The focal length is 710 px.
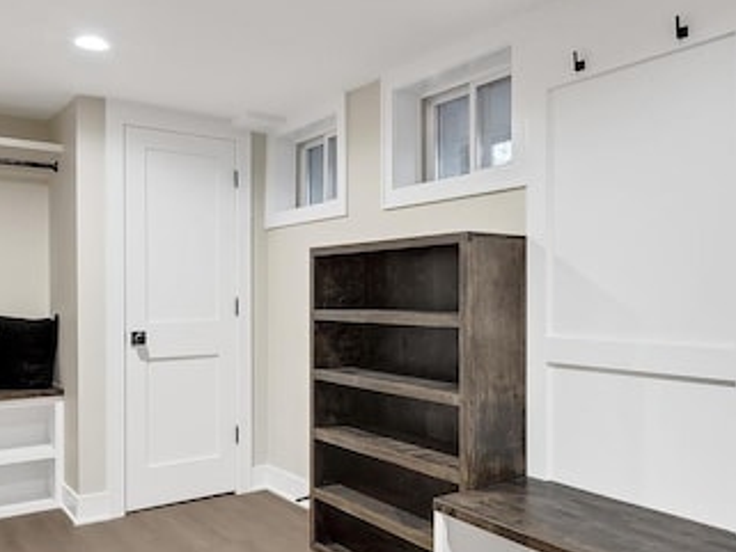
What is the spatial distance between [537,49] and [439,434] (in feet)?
5.47

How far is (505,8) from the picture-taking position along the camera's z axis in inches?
112

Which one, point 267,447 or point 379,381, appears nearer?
point 379,381

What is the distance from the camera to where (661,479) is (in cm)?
230

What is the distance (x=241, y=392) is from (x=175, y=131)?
1640 millimetres

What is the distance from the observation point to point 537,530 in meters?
2.11

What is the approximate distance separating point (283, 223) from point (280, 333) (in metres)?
0.69

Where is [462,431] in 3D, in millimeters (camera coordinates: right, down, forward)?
(348, 582, 2588)

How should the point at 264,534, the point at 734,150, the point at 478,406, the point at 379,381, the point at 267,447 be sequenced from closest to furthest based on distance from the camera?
1. the point at 734,150
2. the point at 478,406
3. the point at 379,381
4. the point at 264,534
5. the point at 267,447

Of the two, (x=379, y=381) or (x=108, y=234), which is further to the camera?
(x=108, y=234)

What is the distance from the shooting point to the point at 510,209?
2912 mm

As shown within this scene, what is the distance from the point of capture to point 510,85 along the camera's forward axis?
3.14 metres

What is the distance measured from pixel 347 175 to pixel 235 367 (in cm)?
146

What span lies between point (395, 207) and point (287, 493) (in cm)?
199

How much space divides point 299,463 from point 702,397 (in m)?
2.67

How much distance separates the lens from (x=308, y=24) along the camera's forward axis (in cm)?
304

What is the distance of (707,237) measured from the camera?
7.32 feet

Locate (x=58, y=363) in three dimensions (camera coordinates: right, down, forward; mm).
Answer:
(-1874, 539, 4305)

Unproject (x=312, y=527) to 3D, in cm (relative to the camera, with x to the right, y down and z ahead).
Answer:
(-27, 126, 344)

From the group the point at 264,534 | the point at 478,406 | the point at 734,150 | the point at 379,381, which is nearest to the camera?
the point at 734,150

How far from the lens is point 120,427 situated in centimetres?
402

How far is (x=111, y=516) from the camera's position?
13.0 feet

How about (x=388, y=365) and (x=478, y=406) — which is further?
(x=388, y=365)
